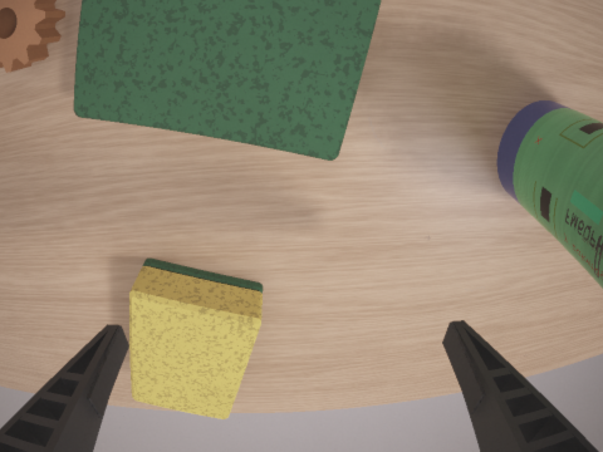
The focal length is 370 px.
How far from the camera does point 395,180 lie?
159 mm

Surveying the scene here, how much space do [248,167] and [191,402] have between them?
13.9 cm

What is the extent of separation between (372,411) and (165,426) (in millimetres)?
1172

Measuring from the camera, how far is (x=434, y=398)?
69.70 inches

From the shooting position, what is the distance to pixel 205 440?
1.886 metres

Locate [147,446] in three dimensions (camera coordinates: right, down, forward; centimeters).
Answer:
(-97.8, 144.7, 195.5)

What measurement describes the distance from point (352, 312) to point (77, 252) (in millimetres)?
152

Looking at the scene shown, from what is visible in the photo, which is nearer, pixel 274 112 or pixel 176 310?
pixel 274 112

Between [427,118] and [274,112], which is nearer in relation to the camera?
[274,112]

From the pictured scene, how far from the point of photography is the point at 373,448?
204.1 centimetres

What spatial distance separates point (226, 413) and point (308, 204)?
0.444 feet

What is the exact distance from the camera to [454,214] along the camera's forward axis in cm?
17.0

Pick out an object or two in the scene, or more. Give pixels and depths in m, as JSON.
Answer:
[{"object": "sponge", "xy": [226, 68], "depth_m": 0.103}, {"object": "gear", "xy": [25, 35], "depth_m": 0.100}, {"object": "bottle", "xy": [601, 209], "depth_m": 0.092}]

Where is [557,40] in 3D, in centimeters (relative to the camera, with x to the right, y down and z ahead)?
(12.0, -8.4, 12.7)

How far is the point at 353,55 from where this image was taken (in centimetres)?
10.3

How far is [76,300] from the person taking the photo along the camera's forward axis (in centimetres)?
18.5

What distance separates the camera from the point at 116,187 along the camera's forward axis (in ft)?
0.499

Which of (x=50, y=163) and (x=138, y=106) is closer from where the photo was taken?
(x=138, y=106)
